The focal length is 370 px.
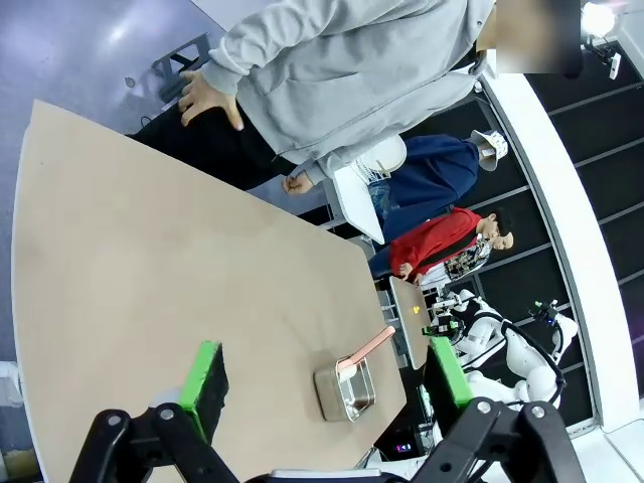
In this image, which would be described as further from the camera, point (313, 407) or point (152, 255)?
point (313, 407)

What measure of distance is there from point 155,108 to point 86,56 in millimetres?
514

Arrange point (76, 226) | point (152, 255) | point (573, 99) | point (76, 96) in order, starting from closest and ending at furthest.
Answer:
point (76, 226) < point (152, 255) < point (76, 96) < point (573, 99)

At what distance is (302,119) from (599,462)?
534.2cm

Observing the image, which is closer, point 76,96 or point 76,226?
point 76,226

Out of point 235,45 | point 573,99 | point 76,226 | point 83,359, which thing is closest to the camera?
point 83,359

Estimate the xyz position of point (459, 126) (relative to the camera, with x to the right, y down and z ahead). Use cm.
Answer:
(207.4, -181.3, 502.4)

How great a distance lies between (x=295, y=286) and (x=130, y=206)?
406 millimetres

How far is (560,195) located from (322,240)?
4.601 m

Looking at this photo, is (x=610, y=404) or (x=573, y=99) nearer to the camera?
(x=610, y=404)

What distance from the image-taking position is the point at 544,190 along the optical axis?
13.989 ft

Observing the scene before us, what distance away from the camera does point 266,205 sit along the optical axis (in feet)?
2.456

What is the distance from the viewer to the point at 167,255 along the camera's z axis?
1.456 feet

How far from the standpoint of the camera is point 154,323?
384mm

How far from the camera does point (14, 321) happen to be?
22.9 cm

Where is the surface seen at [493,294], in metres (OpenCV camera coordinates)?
(2.411, 0.661, 4.704)

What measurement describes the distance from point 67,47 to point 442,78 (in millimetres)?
1649

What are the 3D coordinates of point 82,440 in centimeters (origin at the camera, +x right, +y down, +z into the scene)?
(-21.4, 17.3, 24.5)

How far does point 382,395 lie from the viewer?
0.994 meters

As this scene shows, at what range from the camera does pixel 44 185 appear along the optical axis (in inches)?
11.60

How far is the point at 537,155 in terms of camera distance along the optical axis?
14.149ft

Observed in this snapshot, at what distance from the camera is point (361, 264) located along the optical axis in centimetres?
126.3

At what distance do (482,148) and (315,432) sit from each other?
1.947 meters
